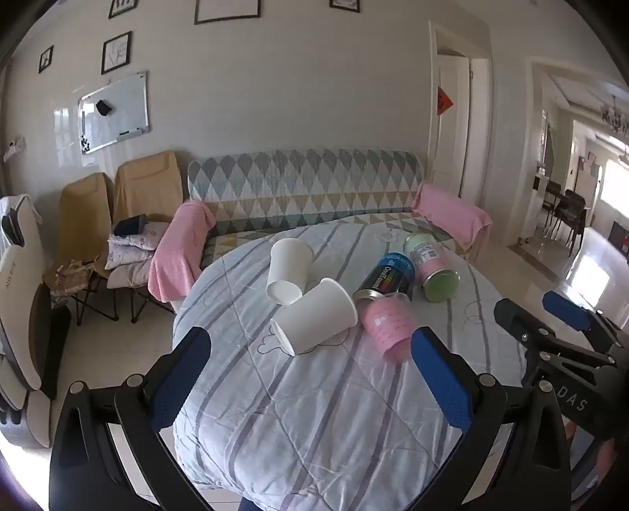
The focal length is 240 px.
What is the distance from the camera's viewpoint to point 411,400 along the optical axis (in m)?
0.213

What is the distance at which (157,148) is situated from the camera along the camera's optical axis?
1202 mm

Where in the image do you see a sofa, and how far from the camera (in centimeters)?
[307,189], 140.8 centimeters

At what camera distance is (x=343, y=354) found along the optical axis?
27.7 centimetres

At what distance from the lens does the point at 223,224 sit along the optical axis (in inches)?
52.35

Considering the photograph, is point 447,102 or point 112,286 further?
point 447,102

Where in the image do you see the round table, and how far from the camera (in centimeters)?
(315,413), 20.9 centimeters

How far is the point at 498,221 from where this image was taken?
6.694 feet

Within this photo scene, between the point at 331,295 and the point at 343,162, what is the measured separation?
1352mm

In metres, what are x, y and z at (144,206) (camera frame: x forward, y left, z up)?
(1.258, 1.047, 0.331)

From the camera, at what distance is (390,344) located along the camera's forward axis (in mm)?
240

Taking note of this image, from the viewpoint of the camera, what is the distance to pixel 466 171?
7.332 feet

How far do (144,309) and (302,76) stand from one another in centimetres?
180.2

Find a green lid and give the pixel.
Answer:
(442, 287)

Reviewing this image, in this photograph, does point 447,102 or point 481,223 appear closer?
point 481,223

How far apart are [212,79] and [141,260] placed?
1.136m

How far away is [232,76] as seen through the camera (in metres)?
1.108

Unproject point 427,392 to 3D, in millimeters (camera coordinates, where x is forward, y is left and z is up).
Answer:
(218, -133, -150)

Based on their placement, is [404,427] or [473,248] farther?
[473,248]

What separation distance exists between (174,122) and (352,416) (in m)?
1.636
